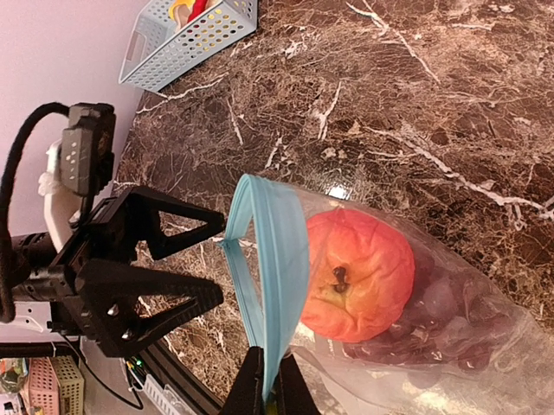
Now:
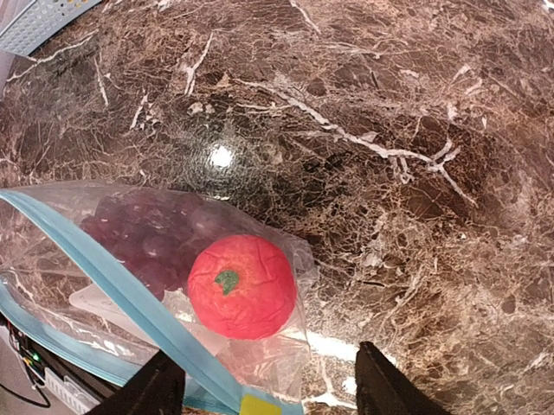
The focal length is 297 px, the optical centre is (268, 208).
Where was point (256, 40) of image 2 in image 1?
[382, 89]
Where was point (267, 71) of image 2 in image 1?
[394, 120]
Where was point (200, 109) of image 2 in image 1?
[333, 154]
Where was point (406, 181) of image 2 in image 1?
[519, 228]
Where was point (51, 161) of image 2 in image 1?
[183, 190]
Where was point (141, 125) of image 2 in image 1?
[276, 165]
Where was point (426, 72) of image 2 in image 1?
[537, 118]
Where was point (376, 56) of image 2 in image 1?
[492, 105]
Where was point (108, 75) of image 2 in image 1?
[242, 116]
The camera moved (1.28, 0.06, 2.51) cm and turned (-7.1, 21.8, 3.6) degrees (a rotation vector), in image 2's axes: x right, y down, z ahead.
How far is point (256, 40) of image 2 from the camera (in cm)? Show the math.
In image 1: (382, 89)
Lens distortion: too large to triangulate
Estimated depth ~ 24.4 cm
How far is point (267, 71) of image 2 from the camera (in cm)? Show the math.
In image 1: (394, 120)
Lens distortion: too large to triangulate
Estimated depth ~ 24.1 cm
